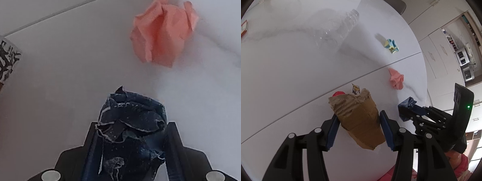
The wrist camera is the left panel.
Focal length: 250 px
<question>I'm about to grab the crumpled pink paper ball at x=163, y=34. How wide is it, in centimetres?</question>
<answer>The crumpled pink paper ball at x=163, y=34: about 3.4cm.</answer>
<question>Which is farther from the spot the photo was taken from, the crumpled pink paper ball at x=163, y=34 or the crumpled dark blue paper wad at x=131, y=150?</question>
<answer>My answer is the crumpled pink paper ball.</answer>
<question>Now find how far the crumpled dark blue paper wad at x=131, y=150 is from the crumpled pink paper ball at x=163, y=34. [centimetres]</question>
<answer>6.8cm or so.</answer>
